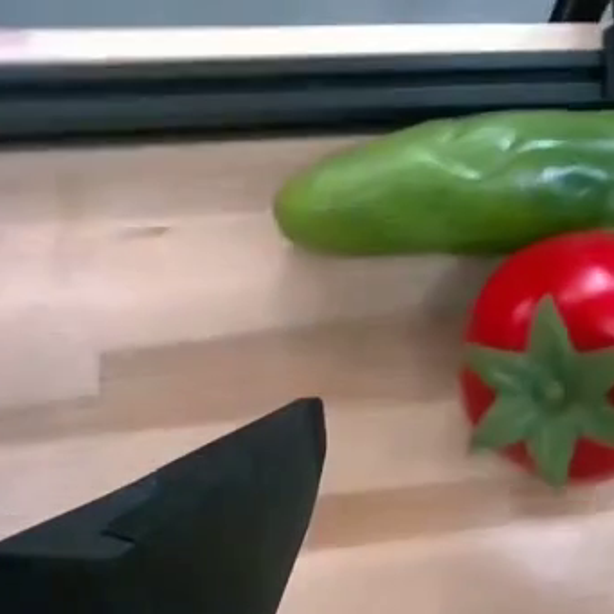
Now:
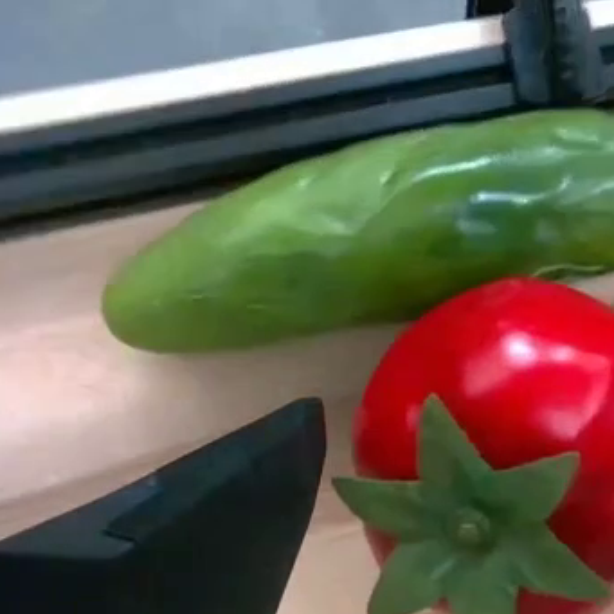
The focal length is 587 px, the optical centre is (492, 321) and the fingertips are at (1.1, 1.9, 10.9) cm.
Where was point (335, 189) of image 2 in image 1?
[470, 145]
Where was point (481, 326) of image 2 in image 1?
[572, 258]
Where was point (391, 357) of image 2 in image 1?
[503, 271]
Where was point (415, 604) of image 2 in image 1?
[505, 440]
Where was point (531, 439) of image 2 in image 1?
[605, 336]
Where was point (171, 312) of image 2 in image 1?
[333, 216]
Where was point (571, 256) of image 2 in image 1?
out of view
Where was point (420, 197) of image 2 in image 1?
[532, 161]
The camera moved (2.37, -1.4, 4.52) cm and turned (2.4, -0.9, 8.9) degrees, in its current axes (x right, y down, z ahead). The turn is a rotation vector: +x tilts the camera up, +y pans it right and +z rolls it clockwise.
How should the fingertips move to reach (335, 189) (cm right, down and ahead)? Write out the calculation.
Match in image 1: (470, 145)
Lens distortion: small
With the camera's turn undone = (470, 145) rotated by (-2.4, 0.9, -8.9) degrees = (455, 176)
Shift in x = 455 − 335 = 120 px
Pixels from centre = 455 − 492 = -37 px
Depth = (focal length × move right − pixels from centre × move ahead) / shift = (587 × 2.37 − (-37) × 4.52) / 120 = (1391.19 − (-167.24)) / 120 = 1558.43 / 120 = 13.0 cm
Right of the camera = (x − centre x) × depth / focal length = (335 − 492) × 13.0 / 587 = -3.5 cm
Down from the camera = (y − centre y) × depth / focal length = (189 − 321) × 13.0 / 587 = -2.9 cm
From the fingertips = (right, down, depth) − fingertips = (-3.5, -2.9, 13.0) − (1.1, 1.9, 10.9) = (-4.6, -4.8, 2.1) cm
Is that point where the fingertips would close? no
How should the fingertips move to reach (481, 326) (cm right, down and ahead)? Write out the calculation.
Match in image 1: (572, 258)
Lens distortion: small
With the camera's turn undone = (572, 258) rotated by (-2.4, 0.9, -8.9) degrees = (572, 270)
Shift in x = 572 − 481 = 91 px
Pixels from centre = 572 − 492 = 80 px
Depth = (focal length × move right − pixels from centre × move ahead) / shift = (587 × 2.37 − 80 × 4.52) / 91 = (1391.19 − 361.6) / 91 = 1029.59 / 91 = 11.3 cm
Right of the camera = (x − centre x) × depth / focal length = (481 − 492) × 11.3 / 587 = -0.2 cm
Down from the camera = (y − centre y) × depth / focal length = (326 − 321) × 11.3 / 587 = 0.1 cm
From the fingertips = (right, down, depth) − fingertips = (-0.2, 0.1, 11.3) − (1.1, 1.9, 10.9) = (-1.3, -1.8, 0.4) cm
Is that point where the fingertips would close? maybe
